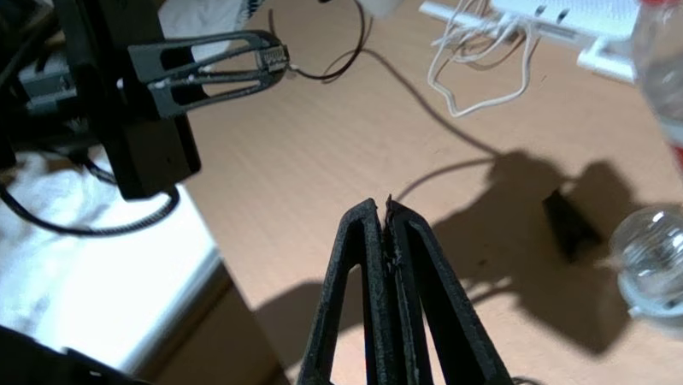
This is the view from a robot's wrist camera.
Operator: What is the depth value of pixel <556, 156>?
Options: 22.6 centimetres | 49.3 centimetres | 10.3 centimetres | 4.7 centimetres
Robot: 49.3 centimetres
Operator: distance from camera to pixel <618, 41>?
Options: 106.2 centimetres | 48.8 centimetres
Robot: 48.8 centimetres
Operator: Report the depth value at pixel <451, 141>.
Options: 59.1 centimetres | 128.7 centimetres | 87.2 centimetres
Robot: 59.1 centimetres
Operator: distance from pixel <451, 141> to pixel <571, 318>?
Options: 17.0 centimetres | 24.1 centimetres
Robot: 24.1 centimetres
Operator: Can you tell how far pixel <524, 373> is from the camera?
Options: 40.7 centimetres | 71.5 centimetres | 125.5 centimetres
Robot: 40.7 centimetres
Operator: Tell me if pixel <536, 186> is farther away than pixel <571, 318>.
Options: No | Yes
Robot: Yes
